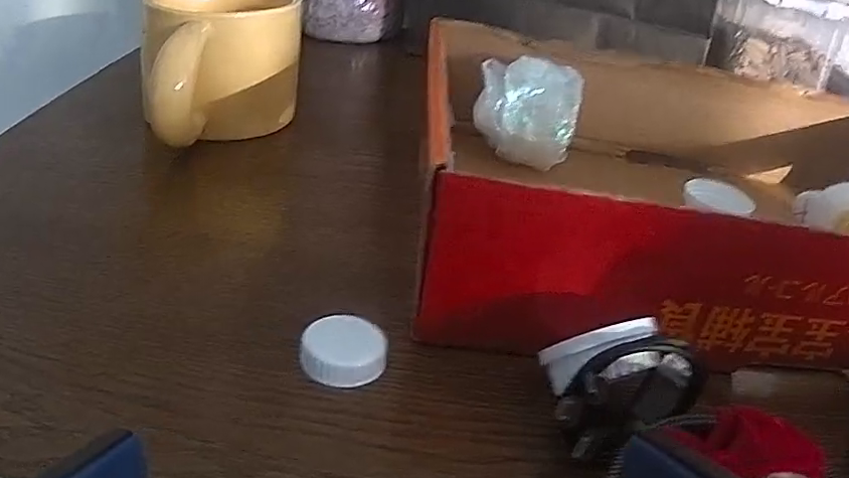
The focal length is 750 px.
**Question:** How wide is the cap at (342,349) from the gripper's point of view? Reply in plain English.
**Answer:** From the image, the width of the cap at (342,349) is estimated at 30 millimeters.

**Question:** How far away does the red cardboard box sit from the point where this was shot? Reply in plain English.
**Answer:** The depth of the red cardboard box is 253 millimeters.

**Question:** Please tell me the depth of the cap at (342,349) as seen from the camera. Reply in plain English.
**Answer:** The camera's distance to the cap at (342,349) comes out to 258 millimeters.

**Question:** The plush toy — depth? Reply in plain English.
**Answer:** The distance between the lens and the plush toy is 319 millimeters.

